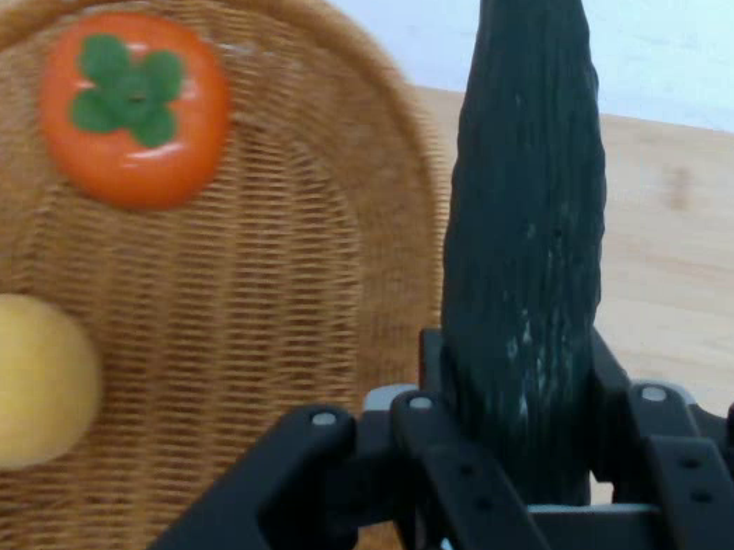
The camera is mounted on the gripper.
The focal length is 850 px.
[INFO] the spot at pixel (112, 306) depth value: 15 in
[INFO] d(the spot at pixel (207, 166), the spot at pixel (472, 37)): 6 in
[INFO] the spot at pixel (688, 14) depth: 16 in
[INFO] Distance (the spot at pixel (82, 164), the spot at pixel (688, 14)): 11 in
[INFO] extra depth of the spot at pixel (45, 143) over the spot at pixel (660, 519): 12 in
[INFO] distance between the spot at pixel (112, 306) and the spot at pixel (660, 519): 13 in
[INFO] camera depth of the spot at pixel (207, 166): 15 in
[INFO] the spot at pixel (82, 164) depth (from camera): 15 in
